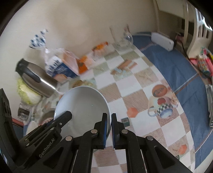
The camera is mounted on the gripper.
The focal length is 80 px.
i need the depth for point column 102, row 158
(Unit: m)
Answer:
0.174 meters.
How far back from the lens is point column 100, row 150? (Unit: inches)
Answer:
7.4 inches.
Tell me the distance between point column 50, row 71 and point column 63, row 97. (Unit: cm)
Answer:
23.5 centimeters.
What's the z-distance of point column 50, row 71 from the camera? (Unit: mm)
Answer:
282 millimeters.
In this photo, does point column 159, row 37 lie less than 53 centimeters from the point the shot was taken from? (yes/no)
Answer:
Yes.
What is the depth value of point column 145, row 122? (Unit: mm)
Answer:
185 millimeters.
